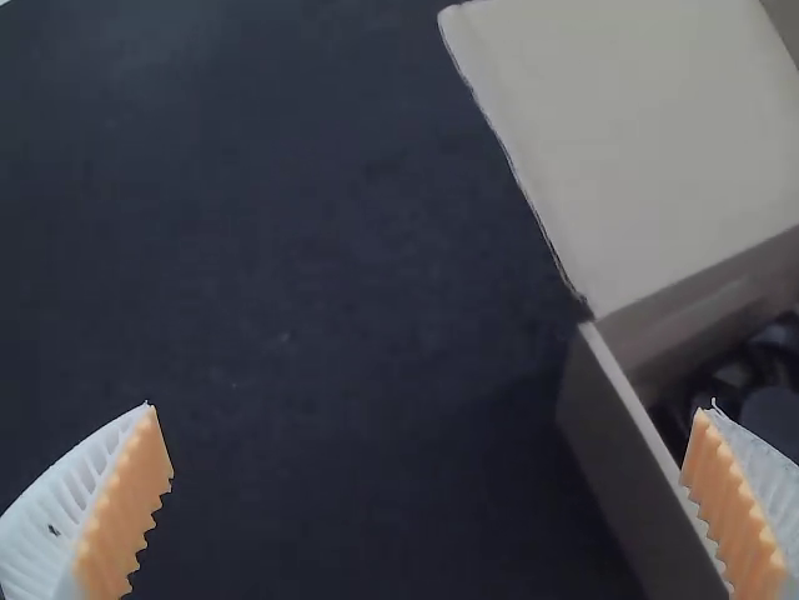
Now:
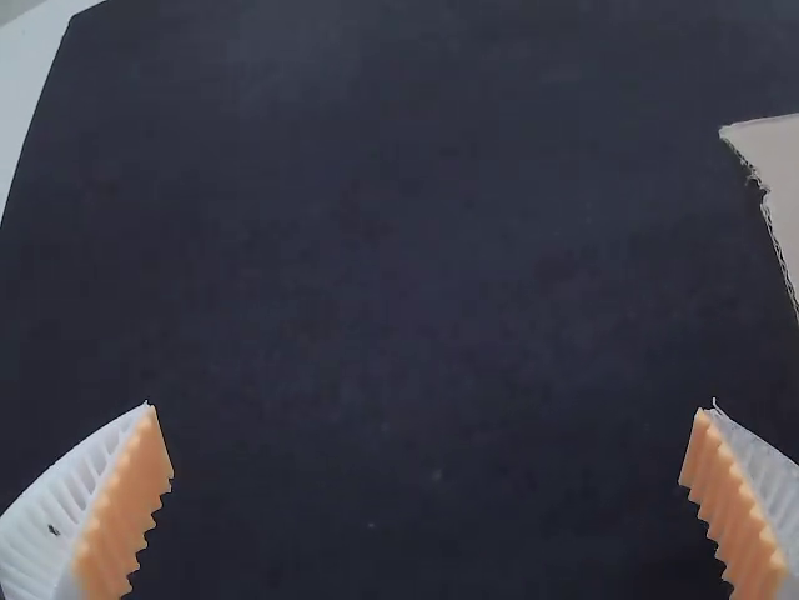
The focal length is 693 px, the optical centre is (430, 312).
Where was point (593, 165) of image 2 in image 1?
[412, 89]
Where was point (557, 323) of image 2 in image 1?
[380, 211]
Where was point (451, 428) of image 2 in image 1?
[295, 299]
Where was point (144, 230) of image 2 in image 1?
[44, 185]
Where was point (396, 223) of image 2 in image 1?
[247, 151]
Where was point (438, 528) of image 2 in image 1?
[289, 380]
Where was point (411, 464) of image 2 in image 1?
[263, 332]
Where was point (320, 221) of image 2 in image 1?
[185, 158]
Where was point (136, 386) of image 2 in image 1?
[42, 307]
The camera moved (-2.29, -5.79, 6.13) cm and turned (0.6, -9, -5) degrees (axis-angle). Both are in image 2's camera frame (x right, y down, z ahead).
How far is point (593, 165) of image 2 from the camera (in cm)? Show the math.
Match in image 1: (412, 89)
Lens distortion: too large to triangulate
Estimated depth ≈ 38.1 cm
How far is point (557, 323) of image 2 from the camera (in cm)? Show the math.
Match in image 1: (380, 211)
Lens distortion: small
With the camera's turn undone = (380, 211) rotated by (-0.6, 9, 5) degrees = (498, 219)
Shift in y = 219 - 323 = -104 px
Pixels from centre = 219 - 312 = -93 px
Depth = (focal length * move down - pixels from centre * move ahead) / shift = (693 * (-5.79) - (-93) * 6.13) / (-104) = (-4012.47 - (-570.09)) / (-104) = -3442.38 / (-104) = 33.1 cm
